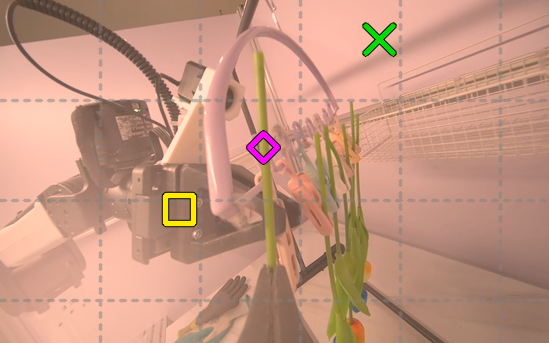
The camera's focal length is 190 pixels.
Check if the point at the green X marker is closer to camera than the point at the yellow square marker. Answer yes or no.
No
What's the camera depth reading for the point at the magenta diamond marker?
Approximately 8.9 cm
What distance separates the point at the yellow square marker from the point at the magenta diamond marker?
Approximately 8.5 cm
